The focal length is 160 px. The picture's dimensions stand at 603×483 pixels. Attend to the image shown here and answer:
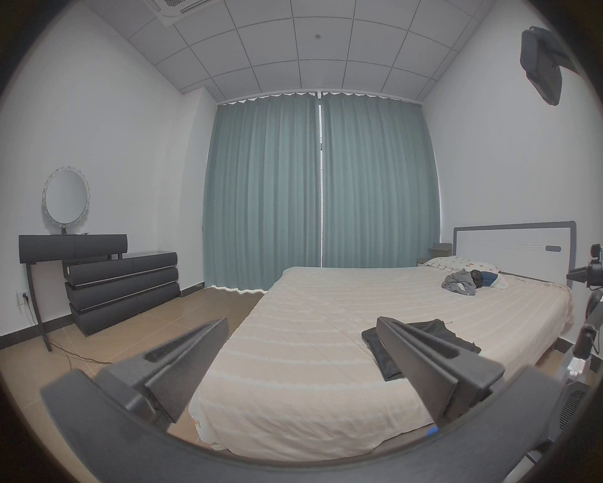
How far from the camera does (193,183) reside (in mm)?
1822

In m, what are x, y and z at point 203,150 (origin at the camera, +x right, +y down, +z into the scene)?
(-1.364, -1.279, 1.907)

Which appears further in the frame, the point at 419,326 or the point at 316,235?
the point at 316,235

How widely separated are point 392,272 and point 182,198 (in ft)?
7.893

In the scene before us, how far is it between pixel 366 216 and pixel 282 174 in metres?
1.170

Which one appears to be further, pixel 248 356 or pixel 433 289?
pixel 433 289

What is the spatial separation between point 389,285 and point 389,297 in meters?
0.255

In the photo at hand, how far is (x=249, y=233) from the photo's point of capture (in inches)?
79.78

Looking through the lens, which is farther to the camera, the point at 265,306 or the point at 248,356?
the point at 265,306

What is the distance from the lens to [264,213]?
199.8cm

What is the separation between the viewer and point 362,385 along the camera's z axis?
26.7 centimetres

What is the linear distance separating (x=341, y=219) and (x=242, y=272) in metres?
1.431

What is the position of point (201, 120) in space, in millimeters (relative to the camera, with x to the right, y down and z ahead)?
(-1379, -1685, 1732)

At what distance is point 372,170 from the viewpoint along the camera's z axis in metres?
1.877

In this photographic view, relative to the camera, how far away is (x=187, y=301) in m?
1.576

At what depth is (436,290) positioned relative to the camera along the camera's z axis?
2.613 feet

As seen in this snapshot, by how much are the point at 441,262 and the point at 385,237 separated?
2.382 ft

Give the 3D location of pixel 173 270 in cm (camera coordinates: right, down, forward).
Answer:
(-146.9, 33.8, 159.7)

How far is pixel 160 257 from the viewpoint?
4.650 ft

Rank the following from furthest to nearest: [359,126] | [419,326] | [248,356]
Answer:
[359,126]
[419,326]
[248,356]

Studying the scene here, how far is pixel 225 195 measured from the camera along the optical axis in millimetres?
2040

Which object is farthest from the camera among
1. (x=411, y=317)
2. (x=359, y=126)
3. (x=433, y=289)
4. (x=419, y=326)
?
(x=359, y=126)

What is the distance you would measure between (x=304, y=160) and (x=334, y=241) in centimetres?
108.6
